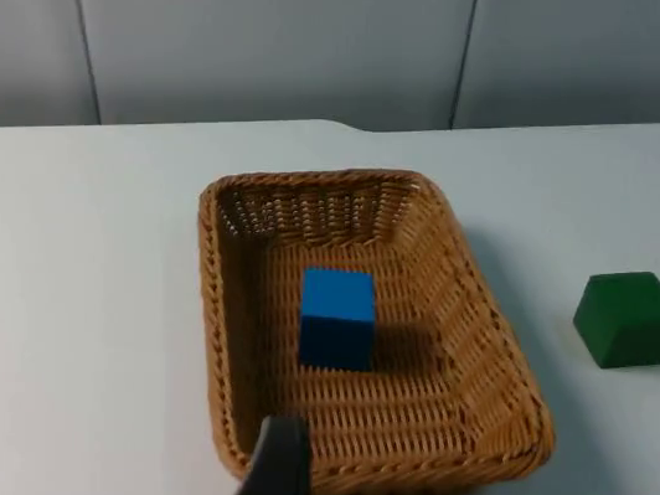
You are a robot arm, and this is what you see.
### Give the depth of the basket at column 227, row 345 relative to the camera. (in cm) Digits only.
48.9

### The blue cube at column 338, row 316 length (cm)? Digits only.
6.9

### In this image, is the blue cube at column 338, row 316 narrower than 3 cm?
Nope

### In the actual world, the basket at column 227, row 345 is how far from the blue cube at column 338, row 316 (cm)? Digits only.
7.7

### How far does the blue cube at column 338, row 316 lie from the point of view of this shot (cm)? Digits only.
50.9

